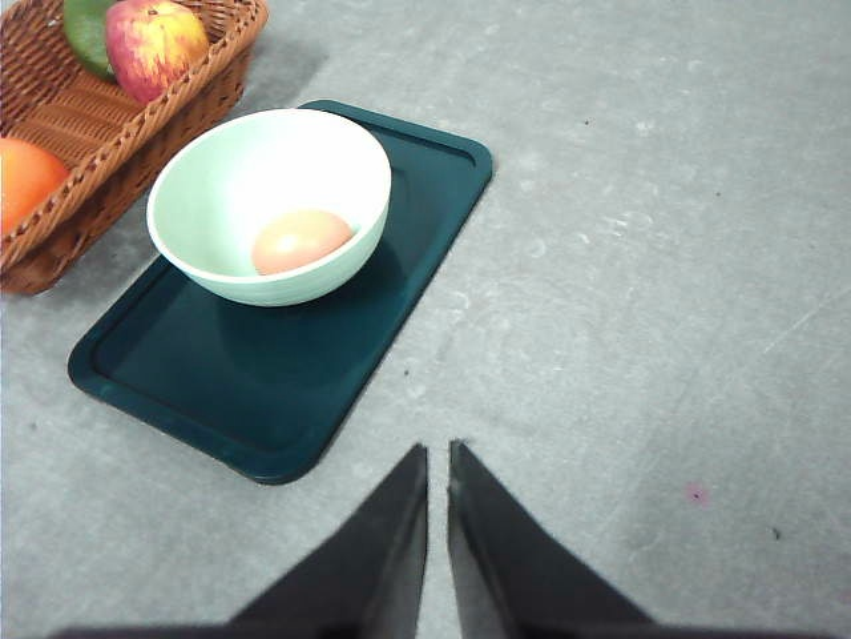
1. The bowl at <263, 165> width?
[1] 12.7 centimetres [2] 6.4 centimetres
1
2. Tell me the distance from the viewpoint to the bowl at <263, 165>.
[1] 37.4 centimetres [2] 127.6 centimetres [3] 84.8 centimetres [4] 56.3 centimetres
1
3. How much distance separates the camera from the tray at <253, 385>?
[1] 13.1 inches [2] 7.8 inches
1
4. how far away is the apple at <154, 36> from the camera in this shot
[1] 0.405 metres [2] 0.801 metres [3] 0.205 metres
1
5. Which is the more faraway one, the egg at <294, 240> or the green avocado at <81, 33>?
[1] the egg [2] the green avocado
2
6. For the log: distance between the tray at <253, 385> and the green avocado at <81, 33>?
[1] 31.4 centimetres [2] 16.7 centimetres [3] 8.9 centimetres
1
